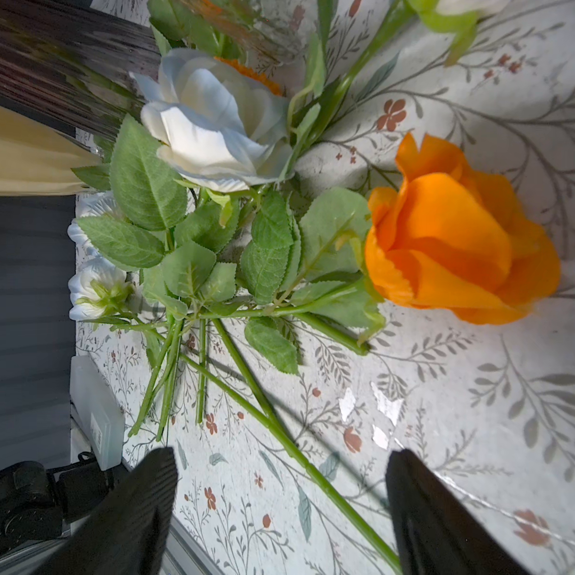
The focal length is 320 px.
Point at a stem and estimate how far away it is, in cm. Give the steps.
Position in the image: (308, 318)
Edge pixels: (300, 313), (367, 352)
Size in pixels = √((367 − 300)² + (352 − 313)²) = 78 px
Real size ≈ 4.7 cm
Distance from the camera = focal length × real size / size in pixels = 320 × 4.7 / 78 = 19.3 cm
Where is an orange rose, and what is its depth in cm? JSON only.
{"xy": [455, 250], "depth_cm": 9.9}
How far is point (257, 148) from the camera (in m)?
0.149
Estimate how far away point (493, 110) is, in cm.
13.4
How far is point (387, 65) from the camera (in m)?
0.168
